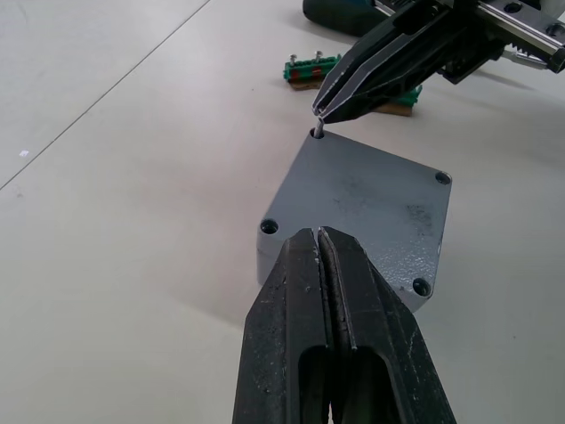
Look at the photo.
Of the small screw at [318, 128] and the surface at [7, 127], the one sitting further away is the surface at [7, 127].
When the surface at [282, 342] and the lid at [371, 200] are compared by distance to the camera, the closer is the surface at [282, 342].
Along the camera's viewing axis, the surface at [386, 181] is 15.8 cm out.
